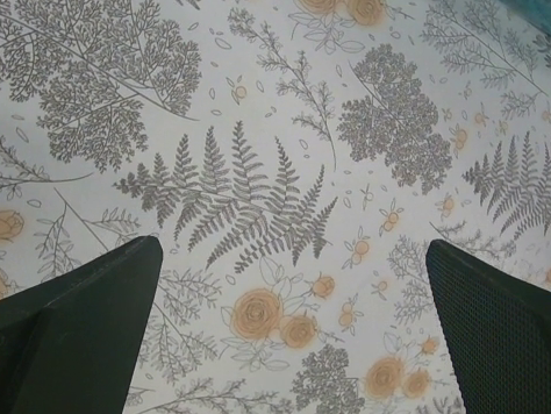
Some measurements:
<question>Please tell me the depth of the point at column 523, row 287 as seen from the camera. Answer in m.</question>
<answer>0.100 metres.</answer>
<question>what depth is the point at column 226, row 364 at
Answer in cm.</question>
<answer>33.6 centimetres.</answer>
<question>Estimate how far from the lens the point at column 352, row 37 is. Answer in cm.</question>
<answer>32.4 centimetres.</answer>
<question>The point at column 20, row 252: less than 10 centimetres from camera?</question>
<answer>No.</answer>
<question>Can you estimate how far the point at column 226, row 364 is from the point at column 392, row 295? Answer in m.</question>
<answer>0.150 metres.</answer>
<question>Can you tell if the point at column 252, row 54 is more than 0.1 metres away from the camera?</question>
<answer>Yes.</answer>
